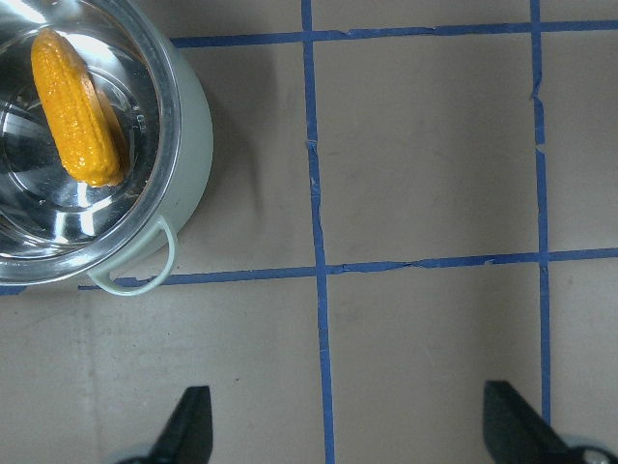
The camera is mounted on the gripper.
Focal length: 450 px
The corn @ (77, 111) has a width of 0.056 metres.
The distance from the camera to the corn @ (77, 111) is 0.367 metres.
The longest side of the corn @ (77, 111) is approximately 0.138 metres.
